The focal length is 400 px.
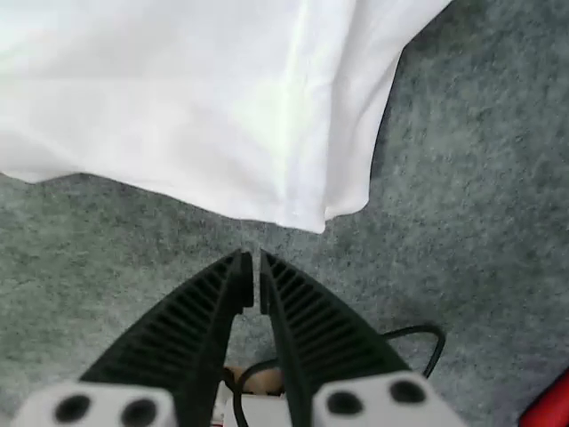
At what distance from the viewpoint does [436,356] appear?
239 mm

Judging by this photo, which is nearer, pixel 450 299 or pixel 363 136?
pixel 363 136

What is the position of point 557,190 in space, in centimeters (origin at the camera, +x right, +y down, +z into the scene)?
(12.7, -0.8, 18.5)

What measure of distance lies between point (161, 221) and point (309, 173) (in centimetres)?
8.6

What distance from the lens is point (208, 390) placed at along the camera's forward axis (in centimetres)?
9.3

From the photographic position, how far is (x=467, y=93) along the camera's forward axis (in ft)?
0.559

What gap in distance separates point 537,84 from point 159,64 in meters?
0.156

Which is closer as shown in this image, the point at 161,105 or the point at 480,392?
the point at 161,105

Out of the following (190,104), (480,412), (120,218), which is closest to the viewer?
(190,104)

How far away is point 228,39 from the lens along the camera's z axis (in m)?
0.162

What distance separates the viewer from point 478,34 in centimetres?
16.0

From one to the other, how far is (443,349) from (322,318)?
0.563ft

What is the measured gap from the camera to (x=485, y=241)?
0.653 ft

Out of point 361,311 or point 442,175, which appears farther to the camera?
point 361,311

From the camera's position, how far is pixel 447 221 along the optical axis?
0.640 feet

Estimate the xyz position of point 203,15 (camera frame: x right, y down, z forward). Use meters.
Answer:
(-0.030, -0.075, 0.158)

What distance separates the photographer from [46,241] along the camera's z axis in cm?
22.2

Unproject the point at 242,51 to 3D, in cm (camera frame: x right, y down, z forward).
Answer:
(-1.5, -6.3, 16.3)

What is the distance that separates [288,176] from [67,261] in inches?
5.54

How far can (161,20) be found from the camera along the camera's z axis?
0.159 meters

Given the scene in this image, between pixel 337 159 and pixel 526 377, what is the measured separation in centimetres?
18.7

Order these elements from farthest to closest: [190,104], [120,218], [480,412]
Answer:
1. [480,412]
2. [120,218]
3. [190,104]

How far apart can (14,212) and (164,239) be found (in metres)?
0.081
